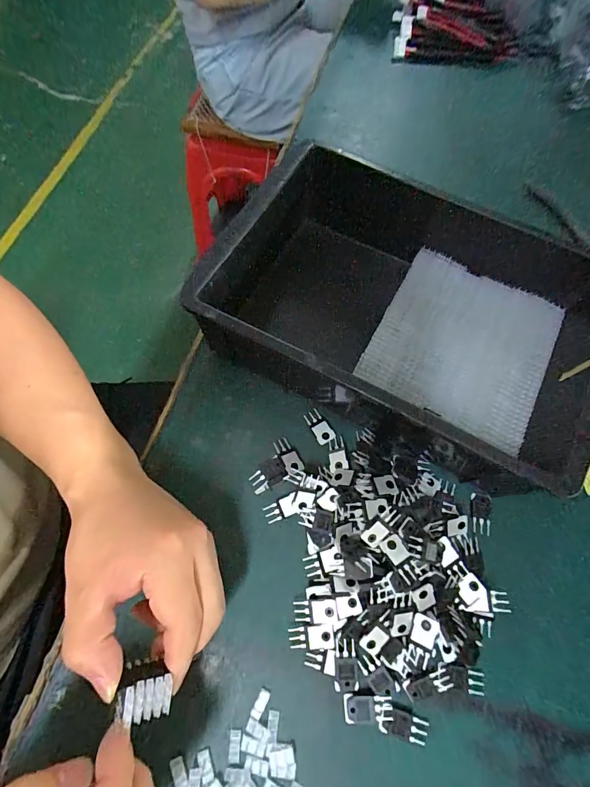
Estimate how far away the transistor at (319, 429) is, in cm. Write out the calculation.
Endpoints: (308, 411), (330, 444)
True size ≈ 3.4 cm
Size in pixels = √((330 − 308)² + (444 − 411)²) = 40 px
Focal length ≈ 370 px
Depth = focal length × true size / size in pixels = 370 × 3.4 / 40 = 31.4 cm
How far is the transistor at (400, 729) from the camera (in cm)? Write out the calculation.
Endpoints: (379, 719), (427, 736)
True size ≈ 3.3 cm
Size in pixels = √((427 − 379)² + (736 − 719)²) = 51 px
Depth = focal length × true size / size in pixels = 370 × 3.3 / 51 = 23.9 cm
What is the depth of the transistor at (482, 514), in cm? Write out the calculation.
Endpoints: (480, 492), (480, 534)
True size ≈ 3.4 cm
Size in pixels = 534 − 492 = 42 px
Depth = focal length × true size / size in pixels = 370 × 3.4 / 42 = 30.0 cm
